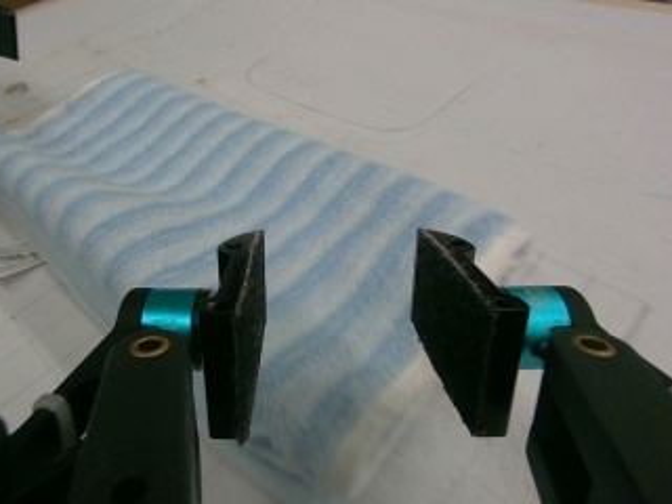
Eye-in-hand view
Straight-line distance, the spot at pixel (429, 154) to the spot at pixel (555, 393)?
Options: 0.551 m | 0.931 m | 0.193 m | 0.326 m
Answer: 0.193 m
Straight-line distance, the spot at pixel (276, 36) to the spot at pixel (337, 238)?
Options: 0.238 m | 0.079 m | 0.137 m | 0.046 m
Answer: 0.238 m
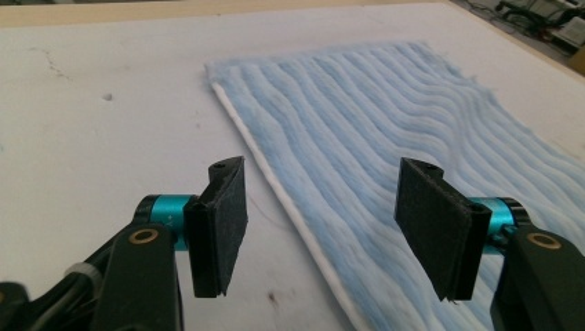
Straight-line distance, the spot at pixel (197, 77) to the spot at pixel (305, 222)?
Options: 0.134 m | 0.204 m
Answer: 0.134 m
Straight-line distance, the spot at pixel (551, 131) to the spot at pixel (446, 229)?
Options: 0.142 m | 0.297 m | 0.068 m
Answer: 0.297 m
